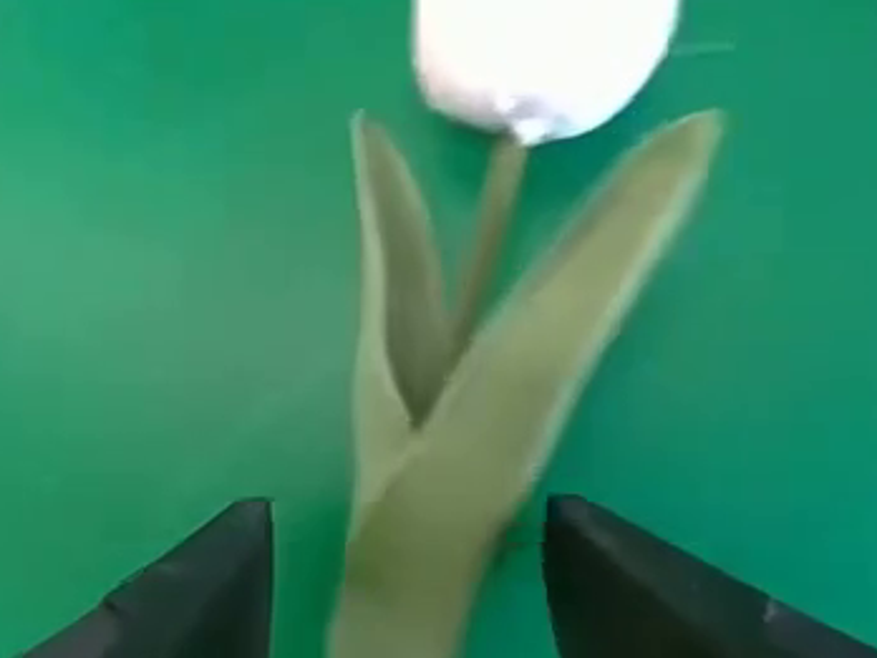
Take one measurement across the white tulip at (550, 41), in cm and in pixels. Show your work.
True size ≈ 3.5 cm
Endpoints: (412, 41), (671, 41)
Apparent size = 671 − 412 = 259 px
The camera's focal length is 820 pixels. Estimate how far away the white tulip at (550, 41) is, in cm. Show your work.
Depth = focal length × true size / apparent size = 820 × 3.5 / 259 = 11.1 cm
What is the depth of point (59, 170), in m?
0.15
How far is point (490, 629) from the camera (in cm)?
12.0
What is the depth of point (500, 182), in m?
0.13
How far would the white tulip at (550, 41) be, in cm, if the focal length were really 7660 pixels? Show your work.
Depth = focal length × true size / apparent size = 7660 × 3.5 / 259 = 103.5 cm
